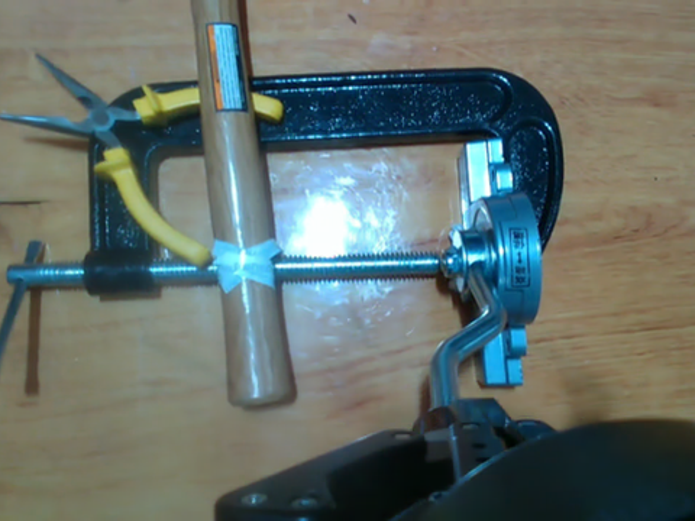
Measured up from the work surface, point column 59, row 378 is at 0 cm.
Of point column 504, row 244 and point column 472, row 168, point column 472, row 168 is lower.
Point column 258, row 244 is 4 cm above the work surface.
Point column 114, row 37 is 0 cm above the work surface.
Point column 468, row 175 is 3 cm above the work surface.
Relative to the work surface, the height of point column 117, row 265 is 3 cm.
